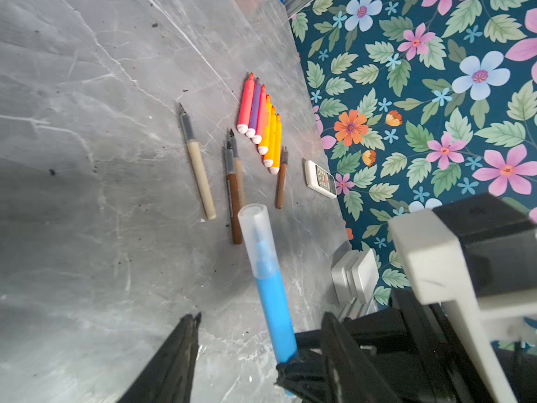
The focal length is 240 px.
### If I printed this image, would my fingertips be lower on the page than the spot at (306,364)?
no

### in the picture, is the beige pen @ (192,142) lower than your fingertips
no

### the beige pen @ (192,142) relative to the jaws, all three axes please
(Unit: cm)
7.7 to the left; 1.2 up; 19.1 forward

